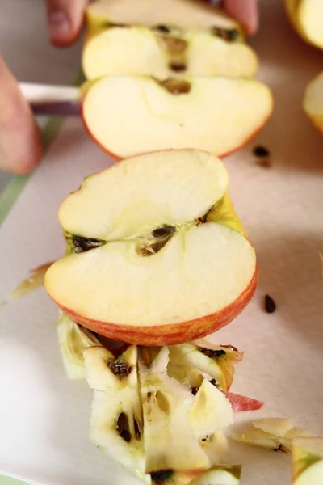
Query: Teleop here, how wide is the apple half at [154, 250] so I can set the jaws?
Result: approx. 6.6 cm
